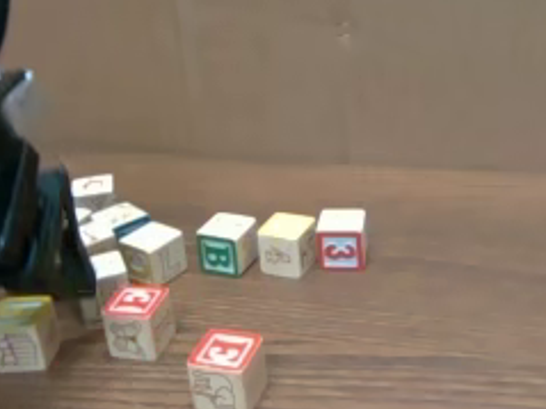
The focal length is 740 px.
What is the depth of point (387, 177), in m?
0.627
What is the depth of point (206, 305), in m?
0.466
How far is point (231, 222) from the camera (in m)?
0.497
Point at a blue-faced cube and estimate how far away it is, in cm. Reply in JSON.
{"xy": [227, 234], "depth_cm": 48.5}
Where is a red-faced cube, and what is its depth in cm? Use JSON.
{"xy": [343, 222], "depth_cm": 48.9}
